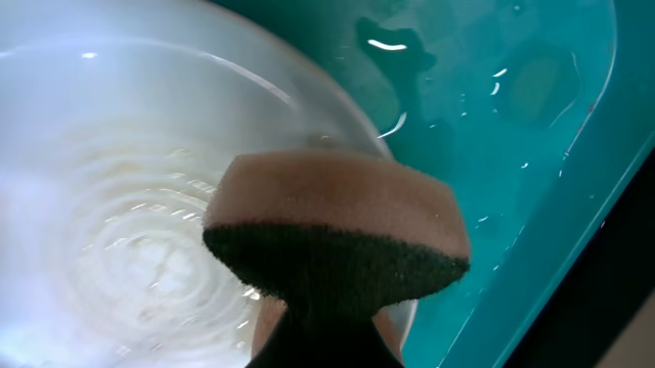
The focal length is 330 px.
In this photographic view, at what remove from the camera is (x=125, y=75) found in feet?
0.325

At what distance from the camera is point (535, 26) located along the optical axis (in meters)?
0.107

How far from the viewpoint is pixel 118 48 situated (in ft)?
0.315

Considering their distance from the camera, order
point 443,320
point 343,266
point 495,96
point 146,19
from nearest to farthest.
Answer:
point 343,266
point 146,19
point 495,96
point 443,320

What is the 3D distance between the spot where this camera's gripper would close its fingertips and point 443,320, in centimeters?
8.2

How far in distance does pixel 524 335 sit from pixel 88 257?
175 millimetres

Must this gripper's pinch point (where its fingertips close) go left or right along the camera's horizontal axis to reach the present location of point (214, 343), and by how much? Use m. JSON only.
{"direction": "left", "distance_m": 0.046}

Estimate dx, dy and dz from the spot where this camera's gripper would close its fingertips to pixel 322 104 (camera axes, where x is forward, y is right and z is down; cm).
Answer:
(0.9, 0.0, -5.9)

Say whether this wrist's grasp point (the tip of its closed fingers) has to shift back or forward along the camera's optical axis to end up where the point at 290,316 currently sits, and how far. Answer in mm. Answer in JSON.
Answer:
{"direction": "back", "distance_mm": 24}

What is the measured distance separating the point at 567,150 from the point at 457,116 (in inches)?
1.83

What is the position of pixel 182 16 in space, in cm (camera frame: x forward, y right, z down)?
(9.2, -4.0, -4.7)

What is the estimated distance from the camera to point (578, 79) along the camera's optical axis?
0.374 feet

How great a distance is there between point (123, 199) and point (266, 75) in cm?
6.6

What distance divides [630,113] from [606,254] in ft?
0.159

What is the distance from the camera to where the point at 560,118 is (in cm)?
11.9

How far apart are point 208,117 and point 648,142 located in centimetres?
14.4

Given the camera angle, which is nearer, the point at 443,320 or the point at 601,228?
the point at 601,228

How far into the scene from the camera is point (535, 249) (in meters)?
0.132

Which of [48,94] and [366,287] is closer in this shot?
[366,287]

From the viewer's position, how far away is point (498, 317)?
0.463 feet

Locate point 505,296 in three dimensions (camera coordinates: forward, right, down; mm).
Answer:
(140, 76, 48)

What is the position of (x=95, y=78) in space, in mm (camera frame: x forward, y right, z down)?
(99, -69, -32)

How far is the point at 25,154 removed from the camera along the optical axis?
10.6cm

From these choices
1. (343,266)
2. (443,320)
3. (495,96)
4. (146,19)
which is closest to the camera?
(343,266)

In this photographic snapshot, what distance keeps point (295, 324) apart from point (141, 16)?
9.2cm

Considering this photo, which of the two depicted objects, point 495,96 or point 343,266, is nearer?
point 343,266

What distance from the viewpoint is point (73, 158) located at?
0.108 m
